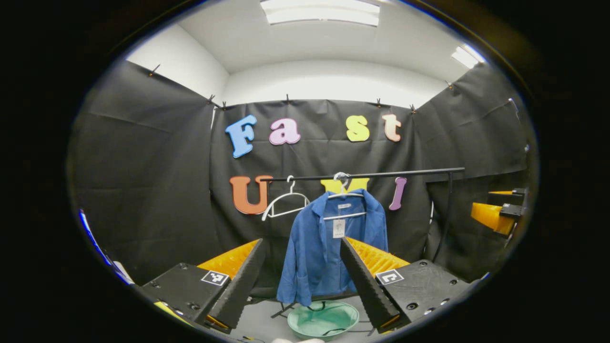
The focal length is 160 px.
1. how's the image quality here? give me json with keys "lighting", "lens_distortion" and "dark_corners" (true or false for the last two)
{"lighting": "bright overhead lights", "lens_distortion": true, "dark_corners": true}
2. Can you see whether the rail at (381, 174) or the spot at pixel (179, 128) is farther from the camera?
the spot at pixel (179, 128)
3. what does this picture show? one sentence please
it's a fisheye view of a blue shirt or jacket hanging on a rail in front of black cloth with colorful letters, with gripper fingers in the foreground.
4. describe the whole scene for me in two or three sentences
a blue button-up garment hangs from a dark rail next to an empty white hanger, with a green basin-like thing on the floor below. behind it, black cloth covers the walls and has big colorful letters stuck on it. black and yellow gripper fingers reach in from the bottom on both sides.
